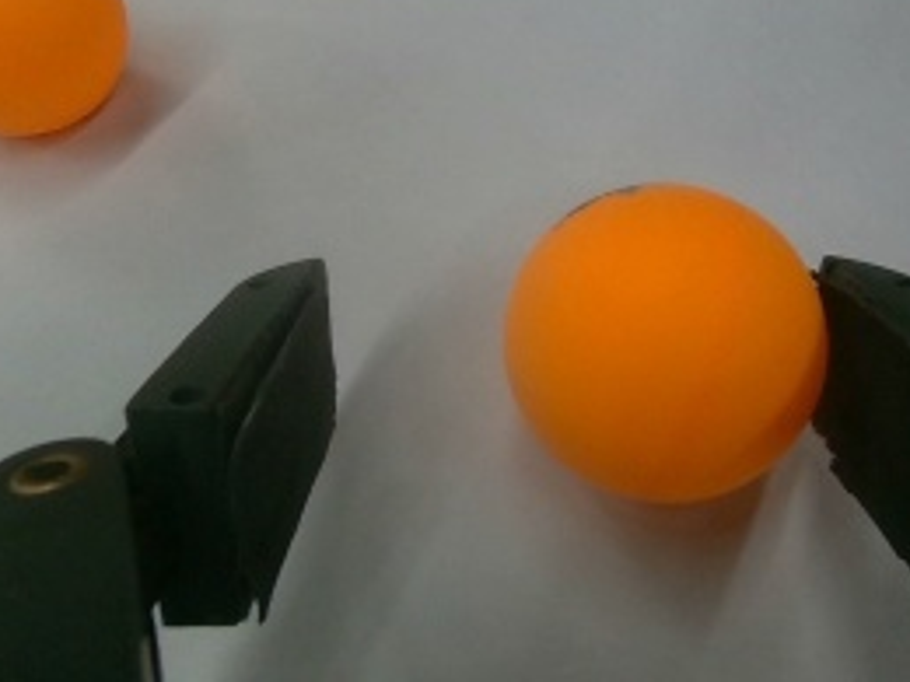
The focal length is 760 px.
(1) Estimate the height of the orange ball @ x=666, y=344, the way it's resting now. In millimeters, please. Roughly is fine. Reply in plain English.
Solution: Its top is 39 mm up.
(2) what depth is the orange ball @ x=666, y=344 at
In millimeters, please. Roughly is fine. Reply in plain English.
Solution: It's 81 mm away.
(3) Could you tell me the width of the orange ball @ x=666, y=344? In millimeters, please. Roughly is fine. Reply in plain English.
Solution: Roughly 38 mm.
